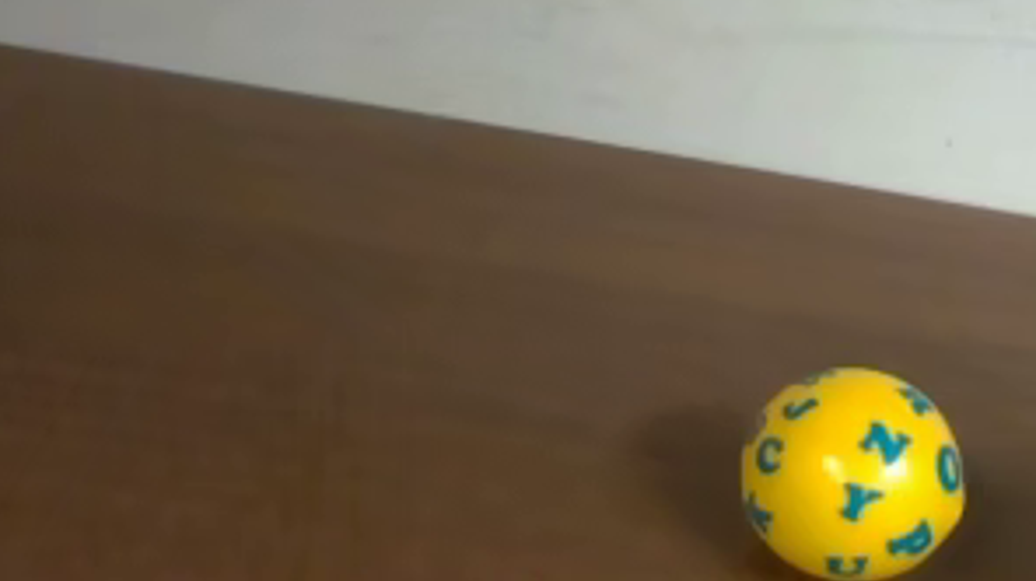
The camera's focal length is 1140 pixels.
Along the camera's viewing axis, the lettered ball seen at (852,470) is 31.8 centimetres out.
For the lettered ball seen at (852,470), the width is 6.3 centimetres.
